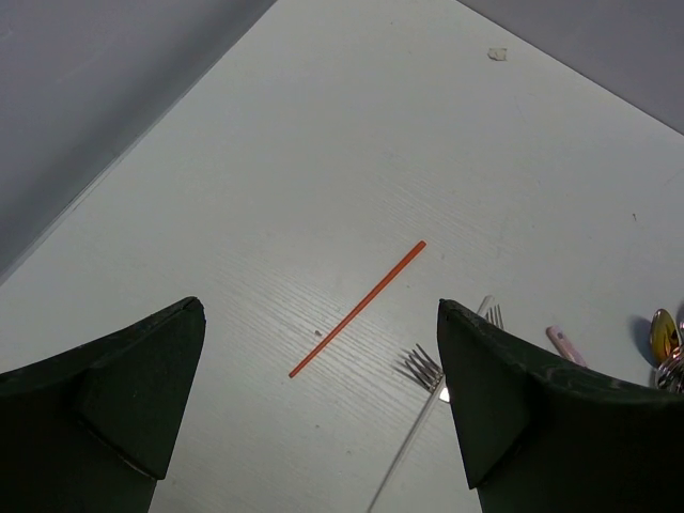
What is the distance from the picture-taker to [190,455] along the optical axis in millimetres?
335

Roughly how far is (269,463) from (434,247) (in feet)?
0.838

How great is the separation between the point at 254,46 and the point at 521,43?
1.152ft

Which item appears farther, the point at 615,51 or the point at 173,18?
the point at 615,51

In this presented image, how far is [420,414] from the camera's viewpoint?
377 mm

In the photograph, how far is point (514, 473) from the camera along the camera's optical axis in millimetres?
85

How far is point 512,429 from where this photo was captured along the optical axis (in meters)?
0.086

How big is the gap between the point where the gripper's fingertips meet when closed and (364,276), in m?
0.264

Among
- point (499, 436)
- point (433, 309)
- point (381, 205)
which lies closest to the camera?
point (499, 436)

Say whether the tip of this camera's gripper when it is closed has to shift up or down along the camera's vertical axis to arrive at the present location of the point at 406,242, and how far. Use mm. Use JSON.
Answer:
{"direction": "up", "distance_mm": 36}

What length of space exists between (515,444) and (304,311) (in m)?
0.312

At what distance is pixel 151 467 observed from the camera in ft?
0.354

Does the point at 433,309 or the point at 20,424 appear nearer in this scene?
the point at 20,424

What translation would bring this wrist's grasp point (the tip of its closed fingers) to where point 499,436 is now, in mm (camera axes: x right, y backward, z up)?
(42, 57, -22)

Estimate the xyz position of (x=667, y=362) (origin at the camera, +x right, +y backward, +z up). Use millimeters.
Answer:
(338, -421, -104)

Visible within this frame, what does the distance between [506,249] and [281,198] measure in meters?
0.244

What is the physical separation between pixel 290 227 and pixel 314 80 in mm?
184

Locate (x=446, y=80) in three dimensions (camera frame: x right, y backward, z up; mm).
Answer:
(138, -511, 220)

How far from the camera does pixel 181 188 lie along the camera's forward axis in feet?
1.336

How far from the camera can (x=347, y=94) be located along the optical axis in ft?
1.569

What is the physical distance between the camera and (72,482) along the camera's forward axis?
0.077 metres

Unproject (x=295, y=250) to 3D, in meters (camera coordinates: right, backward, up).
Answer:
(-0.037, -0.407, 0.010)

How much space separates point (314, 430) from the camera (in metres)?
0.357

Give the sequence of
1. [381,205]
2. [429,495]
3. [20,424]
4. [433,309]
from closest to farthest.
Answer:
1. [20,424]
2. [429,495]
3. [433,309]
4. [381,205]

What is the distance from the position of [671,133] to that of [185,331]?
0.673 meters

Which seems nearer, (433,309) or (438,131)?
(433,309)

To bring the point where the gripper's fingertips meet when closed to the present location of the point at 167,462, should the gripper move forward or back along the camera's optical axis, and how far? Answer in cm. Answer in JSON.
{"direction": "back", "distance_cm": 3.1}
